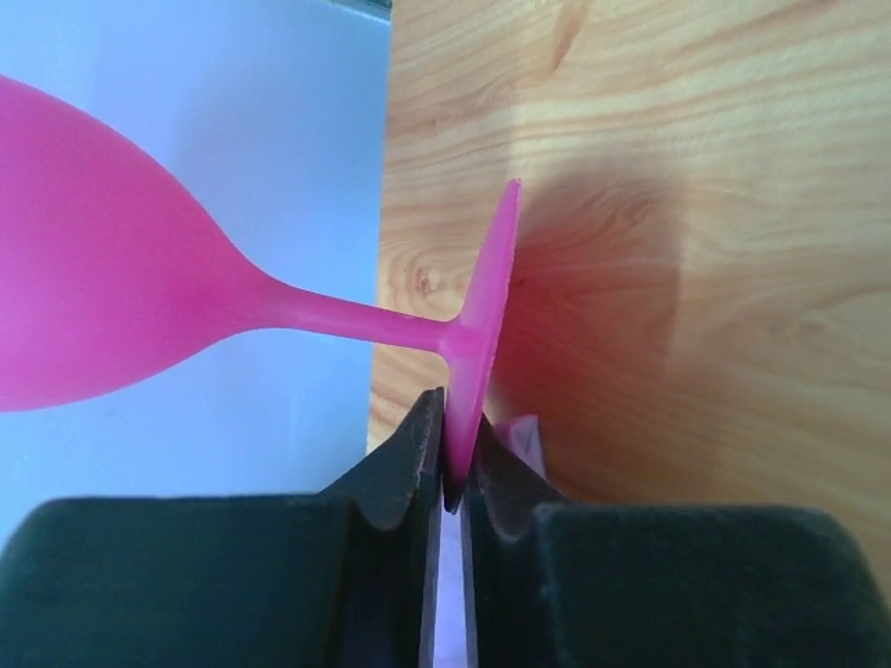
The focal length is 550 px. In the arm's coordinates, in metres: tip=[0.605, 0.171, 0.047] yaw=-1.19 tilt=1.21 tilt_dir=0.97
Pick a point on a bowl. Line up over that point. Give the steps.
Bowl: pixel (98, 279)
Where the gripper would land: (494, 404)
Offset right in the picture ~ 0.000 m
Offset up in the picture ~ 0.027 m
Picture right, in the arm's axes = (cos(yaw), sin(yaw)) = (cos(-1.19), sin(-1.19)) = (0.372, -0.928)
Picture up, in the arm's axes = (-sin(yaw), cos(yaw)) = (0.928, 0.372)
Move = offset right * picture right + offset up * picture up = 0.000 * (0.372, -0.928) + 0.027 * (0.928, 0.372) = (0.025, 0.010) m
Target = tip + move = (0.605, 0.171) + (0.025, 0.010) = (0.630, 0.181) m
Length of the move = sqrt(0.025**2 + 0.010**2) = 0.027 m
Already lined up (within 0.02 m)? 0.027 >= 0.02, so no
